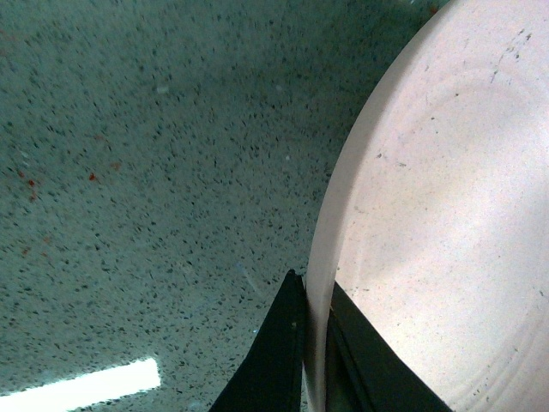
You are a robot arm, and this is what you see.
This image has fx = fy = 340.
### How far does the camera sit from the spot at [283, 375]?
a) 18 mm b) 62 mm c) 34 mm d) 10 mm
b)

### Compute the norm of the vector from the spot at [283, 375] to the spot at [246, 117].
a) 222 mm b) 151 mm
b)

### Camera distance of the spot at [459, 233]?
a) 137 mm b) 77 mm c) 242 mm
a)

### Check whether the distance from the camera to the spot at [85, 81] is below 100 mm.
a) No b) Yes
a)

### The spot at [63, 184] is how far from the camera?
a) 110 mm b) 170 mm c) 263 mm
b)

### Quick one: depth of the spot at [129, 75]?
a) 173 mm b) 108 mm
a)

